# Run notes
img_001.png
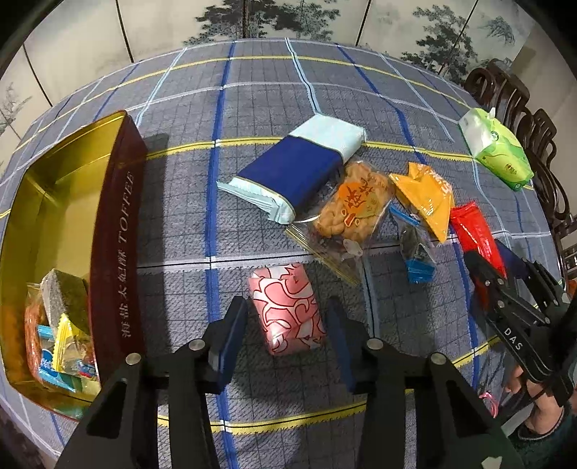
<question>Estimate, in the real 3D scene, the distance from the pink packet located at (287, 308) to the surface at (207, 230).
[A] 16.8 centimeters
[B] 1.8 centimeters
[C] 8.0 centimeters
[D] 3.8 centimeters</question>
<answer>C</answer>
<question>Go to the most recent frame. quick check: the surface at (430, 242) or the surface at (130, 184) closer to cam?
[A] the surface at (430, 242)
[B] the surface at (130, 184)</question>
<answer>B</answer>
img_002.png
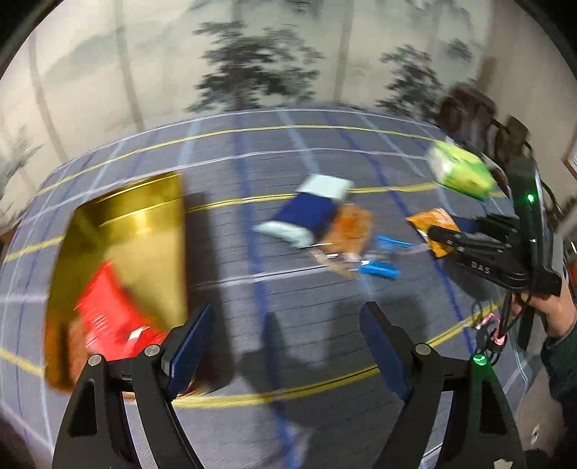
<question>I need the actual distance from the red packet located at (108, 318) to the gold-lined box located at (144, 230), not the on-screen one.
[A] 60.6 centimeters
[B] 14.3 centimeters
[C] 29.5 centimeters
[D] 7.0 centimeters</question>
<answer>B</answer>
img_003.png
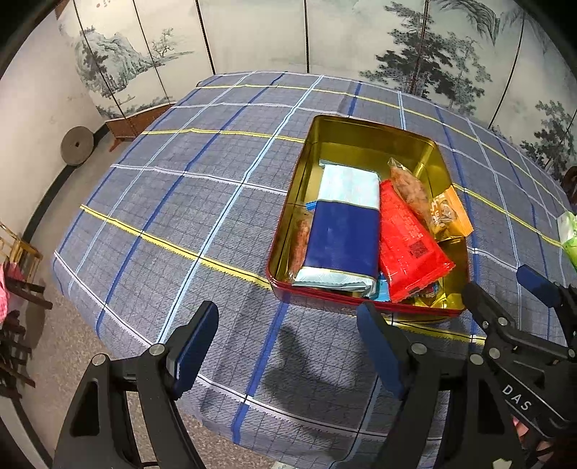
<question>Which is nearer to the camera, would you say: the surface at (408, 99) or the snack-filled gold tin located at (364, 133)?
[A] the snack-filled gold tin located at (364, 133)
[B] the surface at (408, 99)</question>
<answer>A</answer>
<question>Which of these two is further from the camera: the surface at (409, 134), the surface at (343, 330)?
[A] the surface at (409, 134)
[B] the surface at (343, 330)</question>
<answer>A</answer>
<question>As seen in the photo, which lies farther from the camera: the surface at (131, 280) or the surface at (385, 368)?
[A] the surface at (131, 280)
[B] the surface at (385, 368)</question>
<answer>A</answer>
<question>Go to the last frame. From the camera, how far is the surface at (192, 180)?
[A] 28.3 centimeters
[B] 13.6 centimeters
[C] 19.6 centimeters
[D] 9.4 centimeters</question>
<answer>A</answer>
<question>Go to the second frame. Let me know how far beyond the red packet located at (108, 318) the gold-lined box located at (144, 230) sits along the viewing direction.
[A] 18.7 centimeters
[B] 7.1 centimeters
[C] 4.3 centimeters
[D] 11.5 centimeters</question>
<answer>D</answer>
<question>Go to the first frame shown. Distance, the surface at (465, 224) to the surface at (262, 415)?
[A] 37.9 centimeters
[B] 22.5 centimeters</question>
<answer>B</answer>
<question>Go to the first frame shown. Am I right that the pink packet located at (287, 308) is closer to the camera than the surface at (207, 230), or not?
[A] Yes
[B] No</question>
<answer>A</answer>
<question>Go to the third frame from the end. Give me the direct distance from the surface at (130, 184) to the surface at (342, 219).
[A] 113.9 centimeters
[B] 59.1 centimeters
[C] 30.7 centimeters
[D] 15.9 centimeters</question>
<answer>D</answer>
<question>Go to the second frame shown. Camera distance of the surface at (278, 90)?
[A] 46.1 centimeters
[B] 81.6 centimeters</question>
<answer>B</answer>
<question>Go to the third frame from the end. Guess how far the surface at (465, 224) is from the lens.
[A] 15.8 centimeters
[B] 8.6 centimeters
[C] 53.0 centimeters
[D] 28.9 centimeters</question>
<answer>A</answer>
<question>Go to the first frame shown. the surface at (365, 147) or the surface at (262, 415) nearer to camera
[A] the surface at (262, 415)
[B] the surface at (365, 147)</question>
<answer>A</answer>
